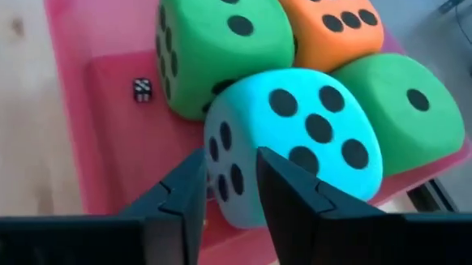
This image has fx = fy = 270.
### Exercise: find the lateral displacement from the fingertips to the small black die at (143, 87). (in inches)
left 2.4 inches

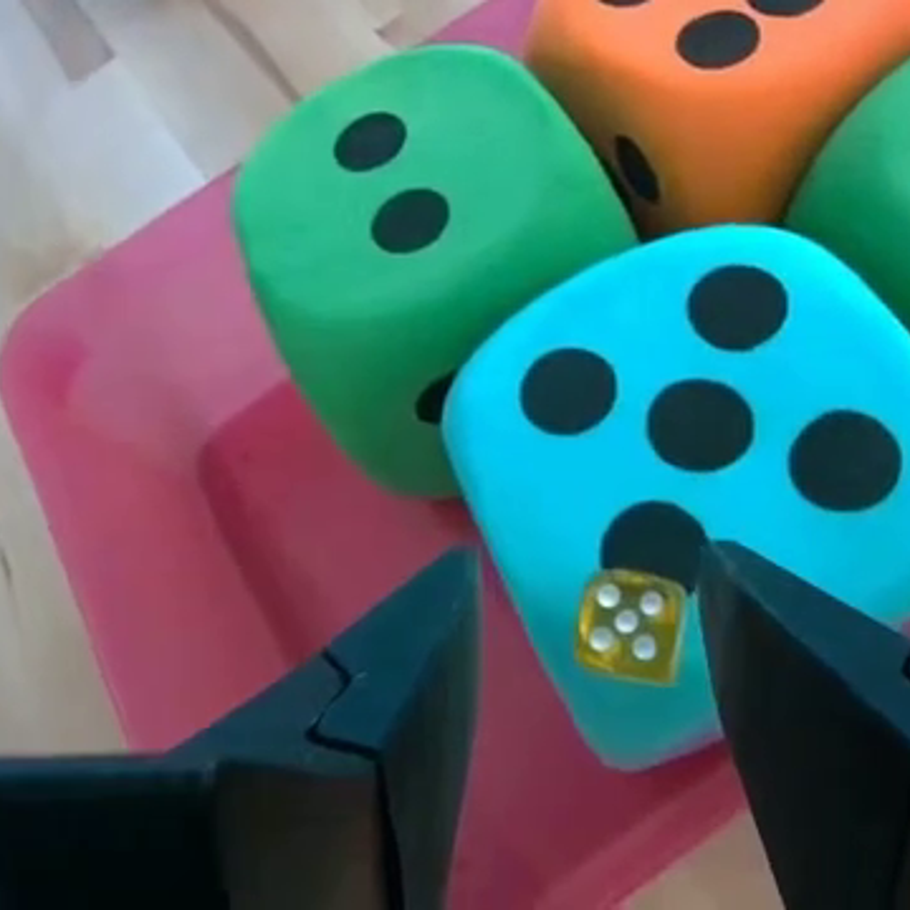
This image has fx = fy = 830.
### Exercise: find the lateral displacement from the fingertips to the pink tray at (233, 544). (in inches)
left 3.8 inches

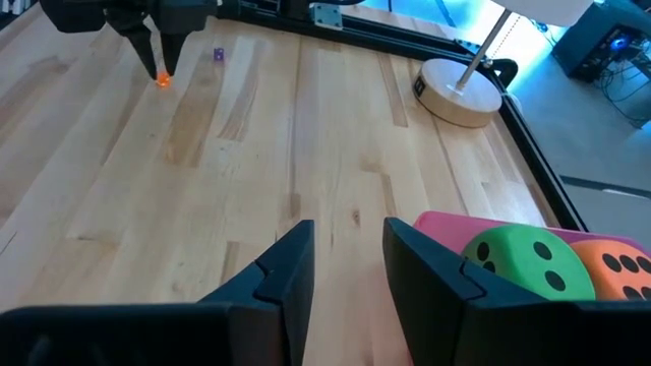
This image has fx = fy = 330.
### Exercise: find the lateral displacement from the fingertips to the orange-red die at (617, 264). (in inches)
right 9.6 inches

